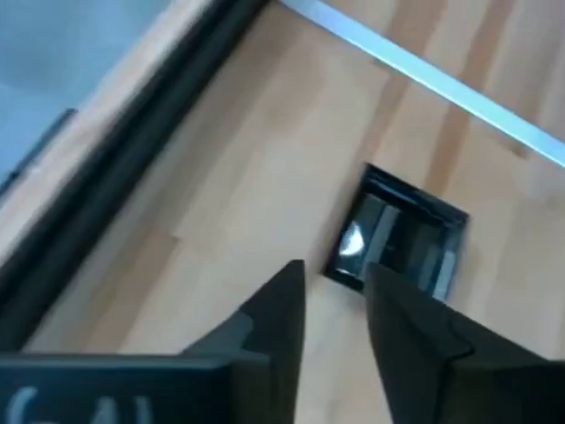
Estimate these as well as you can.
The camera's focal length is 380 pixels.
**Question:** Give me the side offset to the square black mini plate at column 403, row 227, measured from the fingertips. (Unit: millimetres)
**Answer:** 37 to the right

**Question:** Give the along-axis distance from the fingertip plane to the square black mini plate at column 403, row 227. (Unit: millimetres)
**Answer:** 78

